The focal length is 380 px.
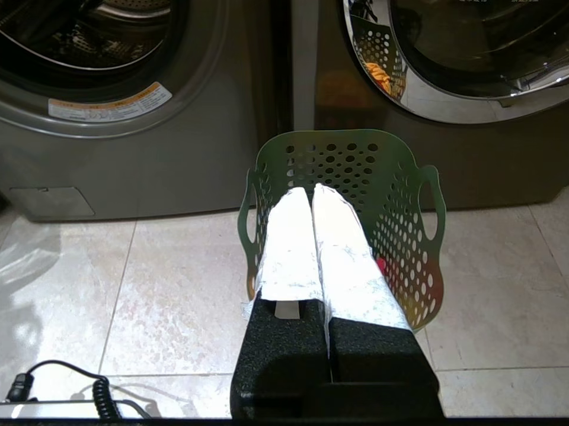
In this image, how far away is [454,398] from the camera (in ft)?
2.41

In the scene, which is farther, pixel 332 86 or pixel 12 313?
pixel 12 313

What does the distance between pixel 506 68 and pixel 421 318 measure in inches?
18.56

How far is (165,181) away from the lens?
90.0cm

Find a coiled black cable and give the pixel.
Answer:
(104, 399)

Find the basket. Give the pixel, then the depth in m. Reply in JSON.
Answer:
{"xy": [354, 171], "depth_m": 0.811}

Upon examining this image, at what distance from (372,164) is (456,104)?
7.39 inches

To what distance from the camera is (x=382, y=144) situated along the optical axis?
2.448ft

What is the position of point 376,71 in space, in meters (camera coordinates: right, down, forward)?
(0.160, -0.246, 0.667)

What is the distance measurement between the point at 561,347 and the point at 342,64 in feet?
2.35

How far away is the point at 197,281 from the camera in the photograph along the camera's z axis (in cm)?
90.4

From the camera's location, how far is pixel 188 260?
3.077 ft

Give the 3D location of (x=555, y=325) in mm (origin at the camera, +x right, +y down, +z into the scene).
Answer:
(570, 237, 808)

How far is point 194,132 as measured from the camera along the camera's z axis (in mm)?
800

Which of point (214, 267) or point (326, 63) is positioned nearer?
point (326, 63)

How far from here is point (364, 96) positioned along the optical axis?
28.52 inches

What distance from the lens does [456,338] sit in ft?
2.63

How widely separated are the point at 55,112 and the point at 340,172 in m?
0.59

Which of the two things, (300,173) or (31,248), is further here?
(31,248)
